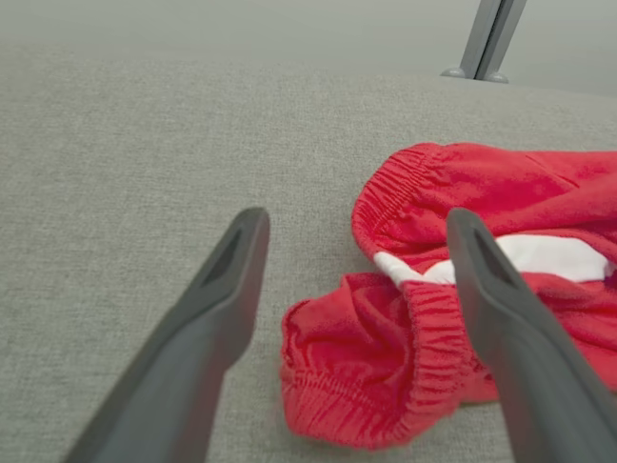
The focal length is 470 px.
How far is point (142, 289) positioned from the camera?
202mm

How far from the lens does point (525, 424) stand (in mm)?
65

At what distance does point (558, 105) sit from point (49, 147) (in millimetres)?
363

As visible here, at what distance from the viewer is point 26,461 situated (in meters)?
0.160

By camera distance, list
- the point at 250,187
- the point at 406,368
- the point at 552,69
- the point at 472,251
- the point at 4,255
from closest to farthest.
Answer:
1. the point at 472,251
2. the point at 406,368
3. the point at 4,255
4. the point at 250,187
5. the point at 552,69

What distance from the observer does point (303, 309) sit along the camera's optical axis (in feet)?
0.513

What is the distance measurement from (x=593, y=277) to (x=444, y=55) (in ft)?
1.862

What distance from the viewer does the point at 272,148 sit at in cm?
27.6

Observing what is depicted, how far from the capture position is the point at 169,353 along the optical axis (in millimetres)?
73

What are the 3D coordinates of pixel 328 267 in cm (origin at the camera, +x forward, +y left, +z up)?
(21.3, -0.9, -1.6)

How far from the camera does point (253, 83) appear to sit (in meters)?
0.343

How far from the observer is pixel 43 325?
190mm

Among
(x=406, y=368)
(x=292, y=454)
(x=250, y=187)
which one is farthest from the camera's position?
(x=250, y=187)

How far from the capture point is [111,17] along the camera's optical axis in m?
0.643

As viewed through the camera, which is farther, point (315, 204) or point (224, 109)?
point (224, 109)

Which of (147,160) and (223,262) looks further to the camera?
(147,160)

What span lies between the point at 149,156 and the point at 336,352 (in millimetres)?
168

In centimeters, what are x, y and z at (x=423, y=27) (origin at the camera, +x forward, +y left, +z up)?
(62.5, -16.2, 29.1)

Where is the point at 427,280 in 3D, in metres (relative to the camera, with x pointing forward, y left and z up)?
(0.144, -0.037, -0.015)

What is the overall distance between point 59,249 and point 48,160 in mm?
67

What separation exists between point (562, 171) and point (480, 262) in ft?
0.465

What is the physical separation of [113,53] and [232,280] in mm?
345

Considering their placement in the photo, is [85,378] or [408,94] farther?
[408,94]
